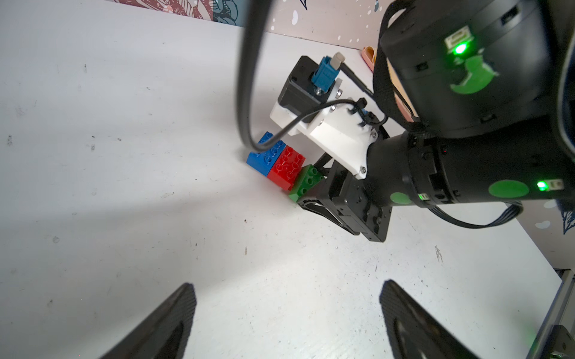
The joined blue brick seen at (x=262, y=161) lies to the gripper's left.
Measured from the camera, the joined blue brick seen at (x=262, y=161) is two hundred seventy millimetres away.
